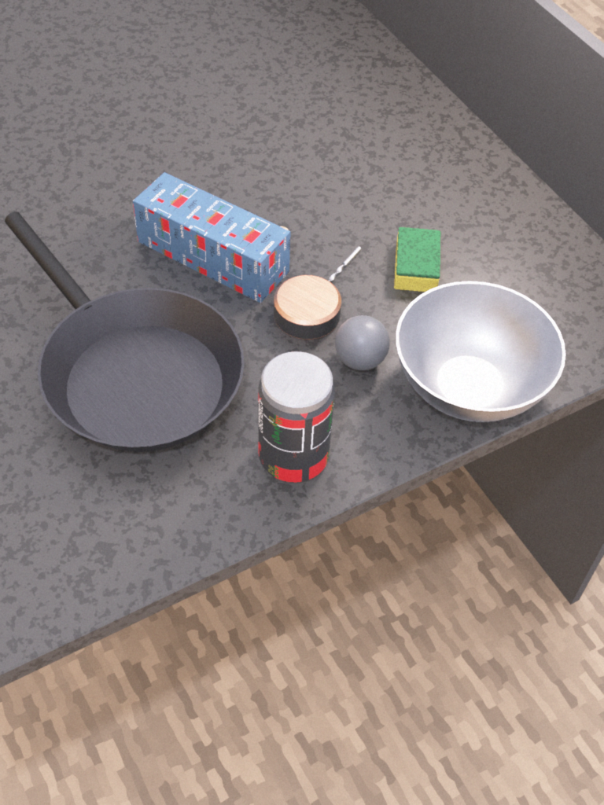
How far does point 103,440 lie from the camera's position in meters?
1.191

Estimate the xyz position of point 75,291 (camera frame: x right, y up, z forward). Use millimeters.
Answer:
(-278, 137, 1272)

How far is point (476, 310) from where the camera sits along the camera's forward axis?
1.283m

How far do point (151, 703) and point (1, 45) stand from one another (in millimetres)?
1116

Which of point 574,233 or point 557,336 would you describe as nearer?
point 557,336

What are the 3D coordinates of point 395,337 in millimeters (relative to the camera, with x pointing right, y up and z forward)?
(118, 82, 1307)

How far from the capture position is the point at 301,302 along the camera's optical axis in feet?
4.235

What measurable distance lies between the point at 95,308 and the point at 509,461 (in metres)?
0.931

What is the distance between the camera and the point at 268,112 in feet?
5.153

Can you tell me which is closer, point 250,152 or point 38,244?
point 38,244

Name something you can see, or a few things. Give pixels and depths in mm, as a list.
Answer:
- can [307,306]: 1286 mm
- ball [362,343]: 1223 mm

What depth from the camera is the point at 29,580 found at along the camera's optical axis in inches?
42.84

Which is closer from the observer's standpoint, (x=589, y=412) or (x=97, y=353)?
(x=97, y=353)

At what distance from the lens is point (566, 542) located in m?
1.837

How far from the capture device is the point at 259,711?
177.3cm

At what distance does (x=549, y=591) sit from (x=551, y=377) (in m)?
0.834

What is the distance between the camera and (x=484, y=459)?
78.66 inches

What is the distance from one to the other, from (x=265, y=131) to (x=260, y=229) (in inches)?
11.67
